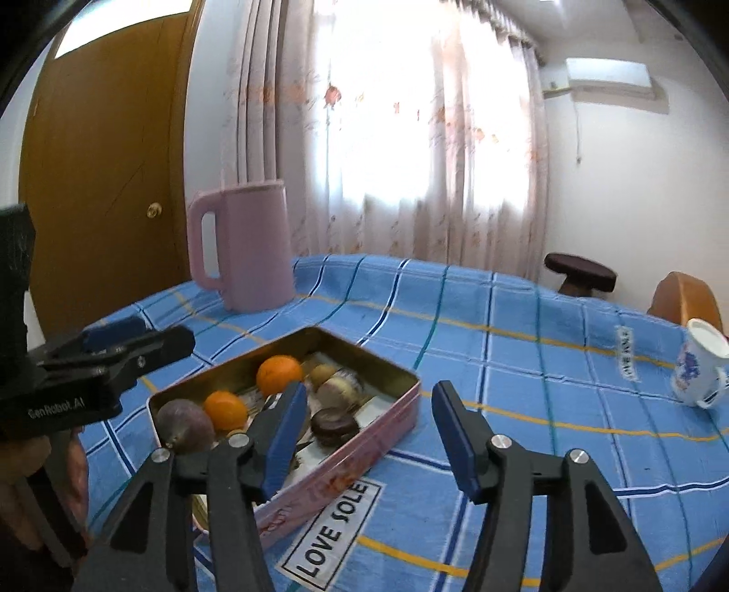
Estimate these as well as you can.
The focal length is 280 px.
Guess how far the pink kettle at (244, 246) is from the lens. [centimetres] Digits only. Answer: 40.8
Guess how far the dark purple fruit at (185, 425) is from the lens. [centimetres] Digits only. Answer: 16.2
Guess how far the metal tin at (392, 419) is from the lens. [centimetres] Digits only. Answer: 19.4
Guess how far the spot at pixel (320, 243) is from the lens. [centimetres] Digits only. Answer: 112.8
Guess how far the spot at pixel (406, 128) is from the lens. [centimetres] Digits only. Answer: 113.8
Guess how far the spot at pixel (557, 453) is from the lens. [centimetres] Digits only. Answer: 17.9
